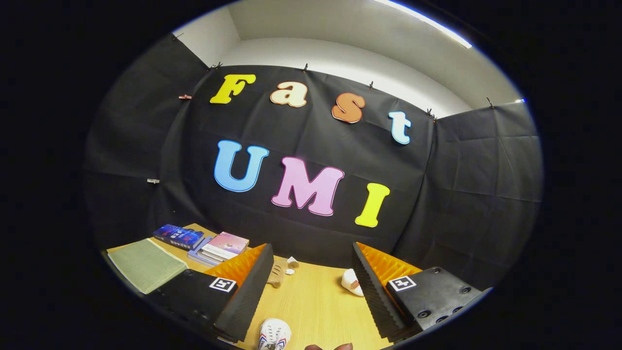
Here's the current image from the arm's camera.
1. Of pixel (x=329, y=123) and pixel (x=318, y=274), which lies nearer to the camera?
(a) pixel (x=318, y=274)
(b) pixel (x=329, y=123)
a
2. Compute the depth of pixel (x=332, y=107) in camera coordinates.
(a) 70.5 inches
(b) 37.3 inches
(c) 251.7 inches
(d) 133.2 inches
b
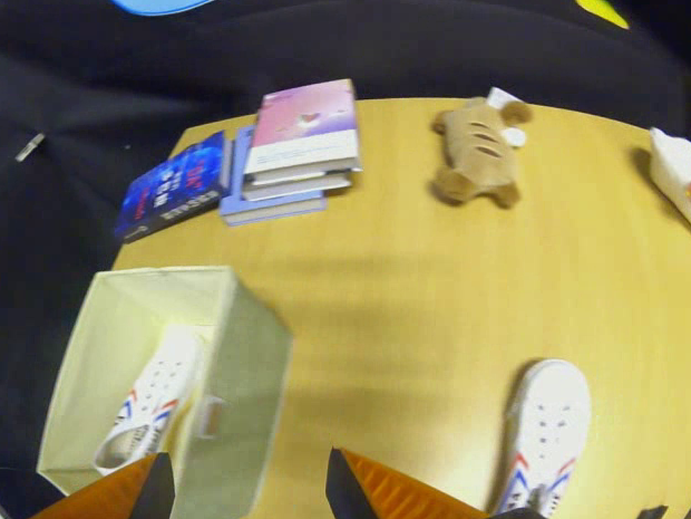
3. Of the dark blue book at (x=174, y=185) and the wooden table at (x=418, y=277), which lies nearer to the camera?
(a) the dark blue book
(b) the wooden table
b
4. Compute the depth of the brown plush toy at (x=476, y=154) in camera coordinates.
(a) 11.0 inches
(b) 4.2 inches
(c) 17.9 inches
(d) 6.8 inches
c
